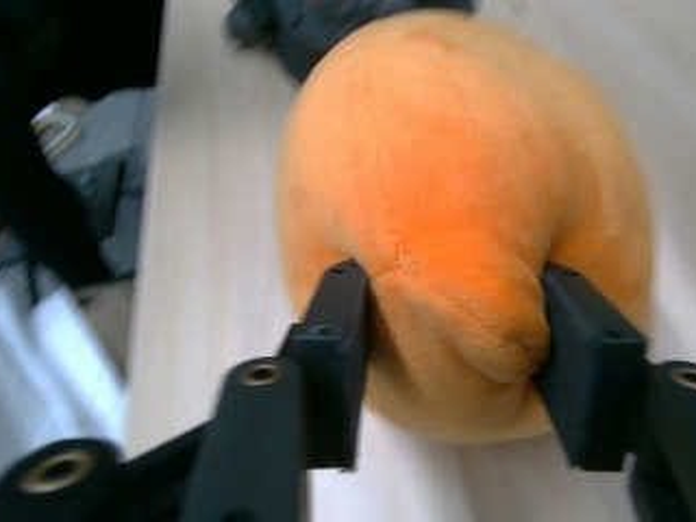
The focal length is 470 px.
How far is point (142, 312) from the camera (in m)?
0.227
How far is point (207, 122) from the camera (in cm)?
30.7
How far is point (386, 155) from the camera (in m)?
0.096
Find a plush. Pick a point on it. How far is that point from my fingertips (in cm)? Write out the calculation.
Where the fingertips would meet: pixel (439, 288), depth ≈ 11.2 cm
Plush: pixel (457, 177), depth ≈ 9.2 cm
Forward = object depth - fingertip depth = 9.2 - 11.2 = -2.0 cm
Right of the fingertips ≈ 0.2 cm
Down from the fingertips ≈ -2.3 cm
Straight-line distance = √(forward² + right² + down²) = √((-2.0)² + 0.2² + (-2.3)²) = 3.1 cm
